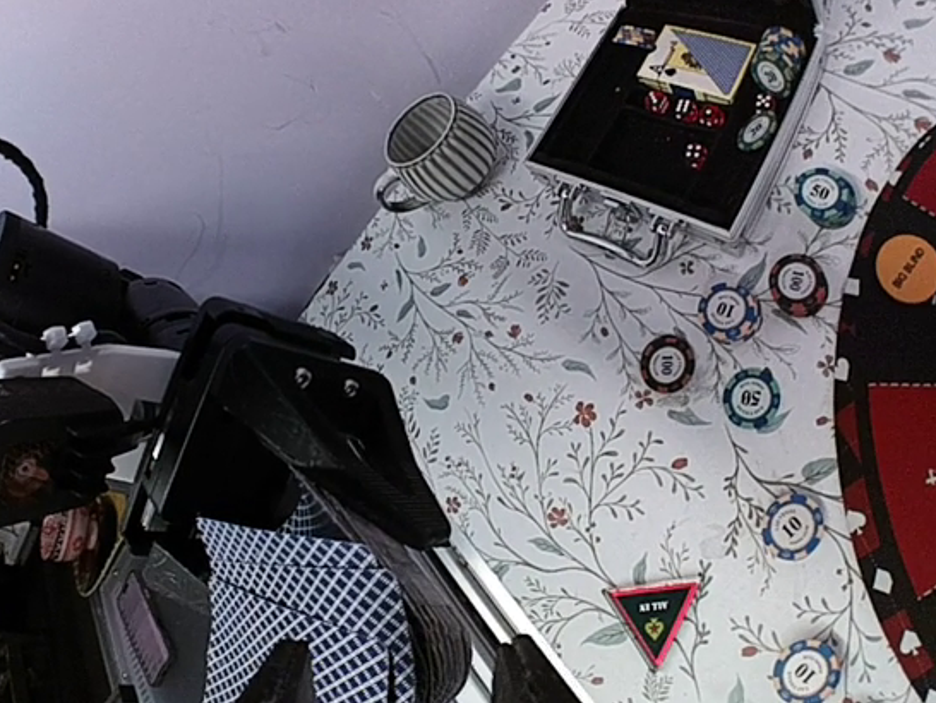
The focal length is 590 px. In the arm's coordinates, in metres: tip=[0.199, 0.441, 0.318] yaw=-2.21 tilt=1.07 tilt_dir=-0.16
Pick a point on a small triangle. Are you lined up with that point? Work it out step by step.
Small triangle: at (654, 611)
Spot straight below the gripper: (424, 661)
Error right in the image ≈ -0.044 m, after correcting for the viewing angle (in raw pixels, the point is right of the landing spot)
Error up in the image ≈ 0.005 m
Image right, in the arm's axes = (cos(yaw), sin(yaw)) = (cos(-2.21), sin(-2.21)) = (-0.597, -0.803)
Image up, in the arm's axes = (-sin(yaw), cos(yaw)) = (0.803, -0.597)
Move = error right · image right + error up · image up = -0.044 · (-0.597, -0.803) + 0.005 · (0.803, -0.597) = (0.030, 0.032) m
New position = tip + move = (0.199, 0.441) + (0.030, 0.032) = (0.229, 0.473) m
Length of the move = √(0.030² + 0.032²) = 0.044 m
Lined up (within 0.02 m)? 0.044 ≥ 0.02, so no
